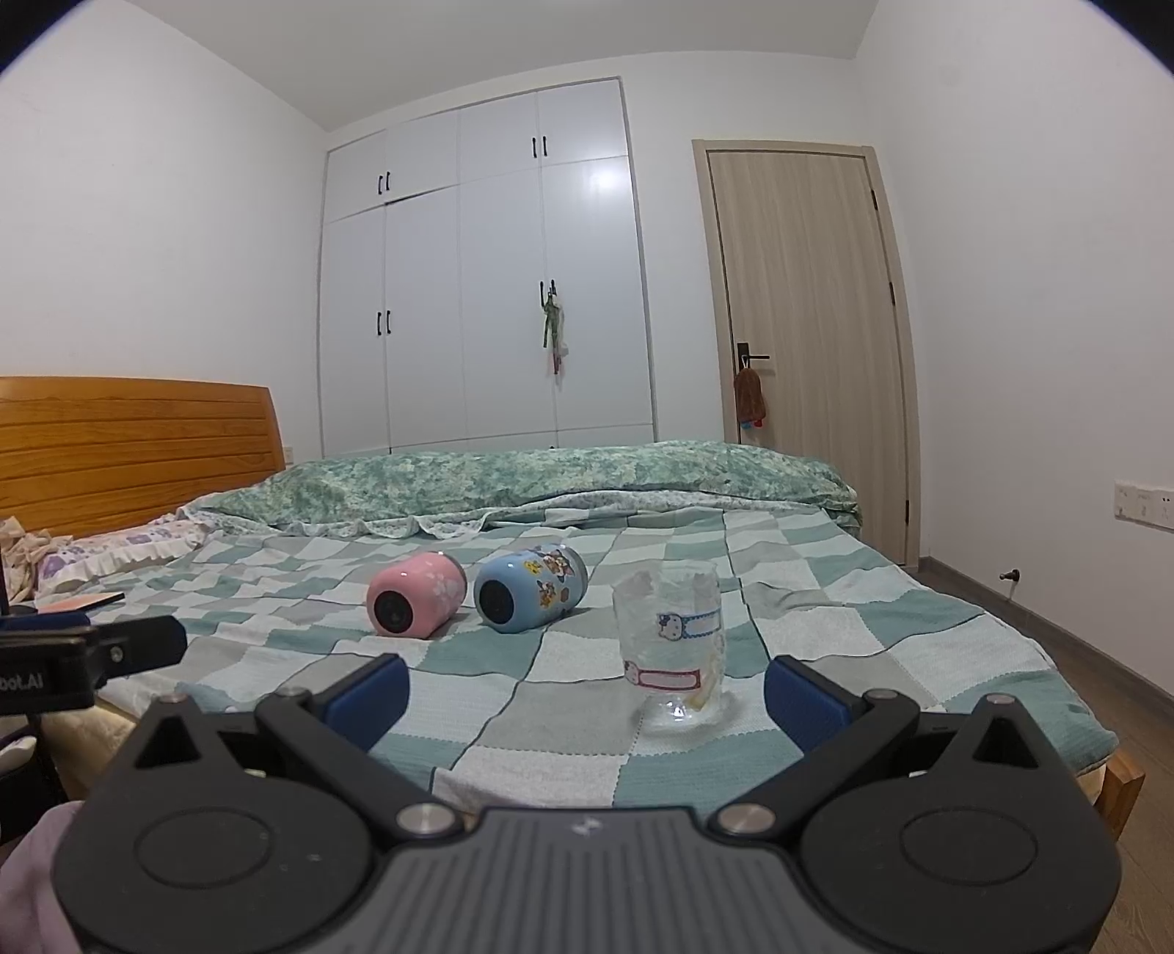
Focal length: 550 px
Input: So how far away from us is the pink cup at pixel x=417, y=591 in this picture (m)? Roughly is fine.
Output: 0.52 meters or so.
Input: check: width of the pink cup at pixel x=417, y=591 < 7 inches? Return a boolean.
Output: true
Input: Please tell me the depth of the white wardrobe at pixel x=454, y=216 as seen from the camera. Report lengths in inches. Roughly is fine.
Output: I'd say 91 inches.
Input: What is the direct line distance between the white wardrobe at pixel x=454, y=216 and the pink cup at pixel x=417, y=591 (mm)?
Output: roughly 2449 millimeters
